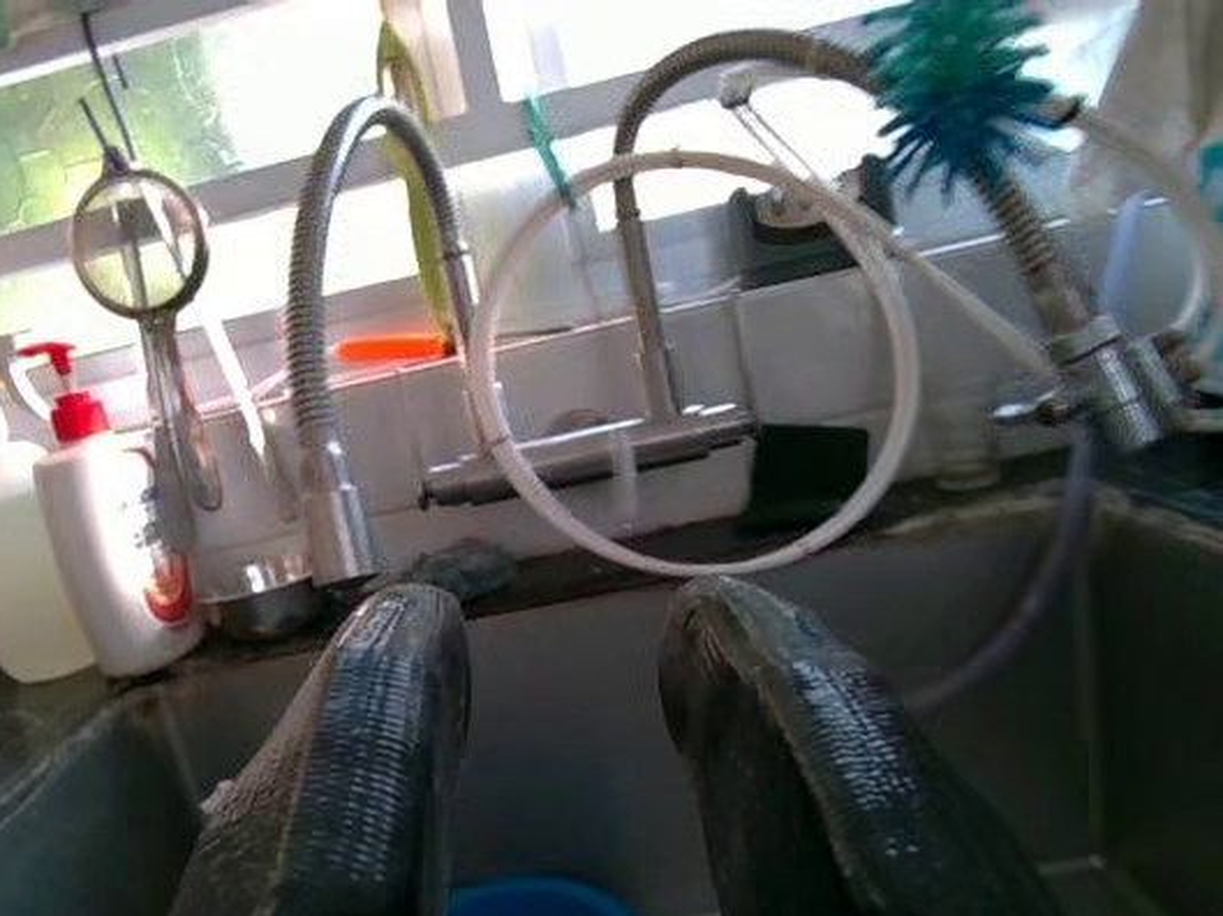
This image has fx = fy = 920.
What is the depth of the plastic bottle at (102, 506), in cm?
51.4
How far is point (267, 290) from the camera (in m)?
0.595
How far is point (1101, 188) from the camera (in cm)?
48.6
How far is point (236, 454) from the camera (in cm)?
55.5
